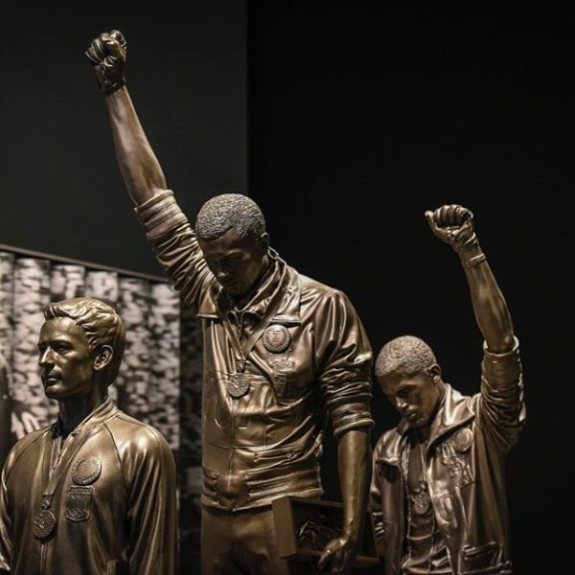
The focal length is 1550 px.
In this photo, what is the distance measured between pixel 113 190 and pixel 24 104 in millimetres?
678

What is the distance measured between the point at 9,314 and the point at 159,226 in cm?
205

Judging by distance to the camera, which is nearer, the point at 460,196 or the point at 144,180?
the point at 144,180

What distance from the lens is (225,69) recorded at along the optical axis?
8984 mm

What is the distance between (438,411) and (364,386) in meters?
2.25

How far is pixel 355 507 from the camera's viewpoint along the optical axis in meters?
5.00

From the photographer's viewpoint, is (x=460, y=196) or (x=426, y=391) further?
(x=460, y=196)

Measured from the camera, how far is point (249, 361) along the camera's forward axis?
5.15 meters

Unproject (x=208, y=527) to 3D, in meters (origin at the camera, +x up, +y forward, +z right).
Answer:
(-0.79, 5.10, -0.26)

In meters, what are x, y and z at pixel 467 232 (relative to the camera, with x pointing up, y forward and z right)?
(0.23, 6.33, 0.73)

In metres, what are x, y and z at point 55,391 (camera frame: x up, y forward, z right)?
(-0.33, 4.97, -0.75)

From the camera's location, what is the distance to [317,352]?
5164 millimetres

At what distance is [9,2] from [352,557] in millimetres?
4329

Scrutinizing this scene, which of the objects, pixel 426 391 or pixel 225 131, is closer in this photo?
pixel 426 391

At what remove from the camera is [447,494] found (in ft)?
23.4

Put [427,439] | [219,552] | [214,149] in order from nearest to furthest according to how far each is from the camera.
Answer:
[219,552], [427,439], [214,149]

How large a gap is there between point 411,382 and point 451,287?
5.44ft

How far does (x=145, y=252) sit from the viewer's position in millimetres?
8477

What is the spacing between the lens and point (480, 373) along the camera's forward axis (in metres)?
8.79

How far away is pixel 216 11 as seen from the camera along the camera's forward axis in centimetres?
905

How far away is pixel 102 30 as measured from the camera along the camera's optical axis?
854 centimetres

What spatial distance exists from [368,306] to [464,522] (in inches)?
86.4

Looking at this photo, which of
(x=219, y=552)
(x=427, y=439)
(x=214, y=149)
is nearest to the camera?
(x=219, y=552)
